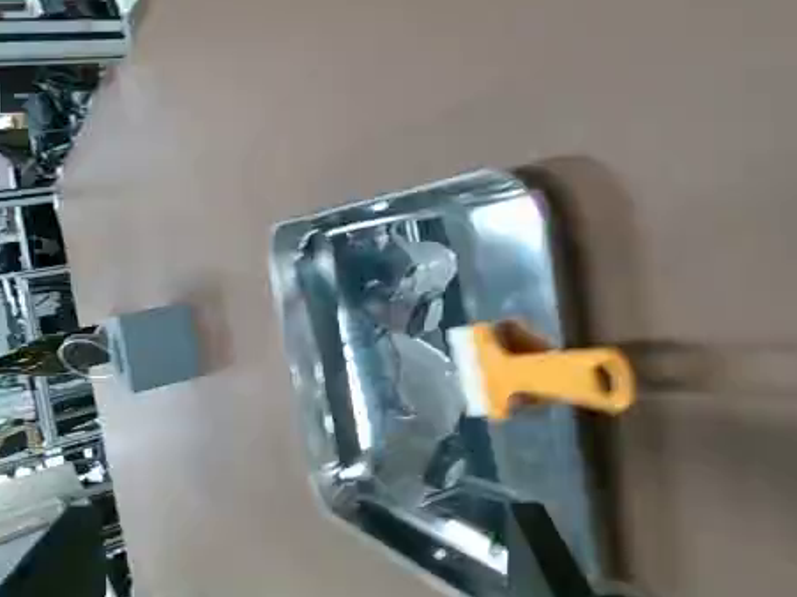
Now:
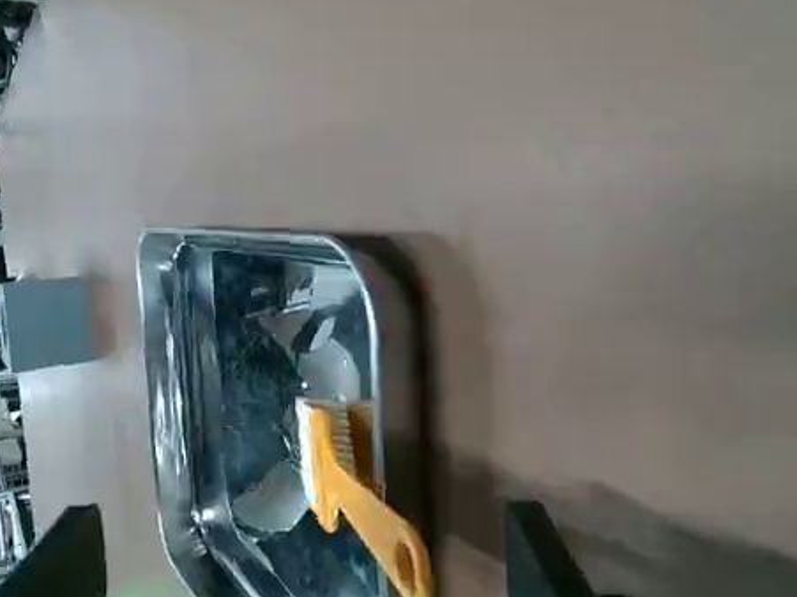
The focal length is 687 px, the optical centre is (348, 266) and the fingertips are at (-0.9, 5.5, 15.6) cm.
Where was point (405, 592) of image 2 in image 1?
[600, 400]
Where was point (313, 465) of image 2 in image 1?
[475, 374]
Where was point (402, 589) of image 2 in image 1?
[596, 400]
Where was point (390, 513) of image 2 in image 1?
[578, 353]
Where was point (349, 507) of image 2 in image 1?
[526, 381]
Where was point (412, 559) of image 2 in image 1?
[608, 371]
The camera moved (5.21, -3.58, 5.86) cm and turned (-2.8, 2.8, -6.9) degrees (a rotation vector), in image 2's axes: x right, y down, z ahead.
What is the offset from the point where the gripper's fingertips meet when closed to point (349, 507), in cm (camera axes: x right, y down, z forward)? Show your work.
In image 1: (526, 381)
Lens distortion: small
With the camera's turn undone = (526, 381) rotated by (2.8, -2.8, 6.9) degrees = (477, 364)
Parallax in y = 364 - 507 = -143 px
Pixels from centre = 364 - 266 = 98 px
Depth = (focal length · move down - pixels from centre · move ahead) / parallax = (687 · (-3.58) - 98 · 5.86) / (-143) = (-2459.46 - 574.28) / (-143) = -3033.74 / (-143) = 21.2 cm
Right of the camera = (x - centre x) · depth / focal length = (349 - 348) · 21.2 / 687 = 0.0 cm
Down from the camera = (y - centre y) · depth / focal length = (507 - 266) · 21.2 / 687 = 7.4 cm
From the fingertips = (right, down, depth) - fingertips = (0.0, 7.4, 21.2) - (-0.9, 5.5, 15.6) = (0.9, 1.9, 5.6) cm
Would the fingertips close on that exact spot? no
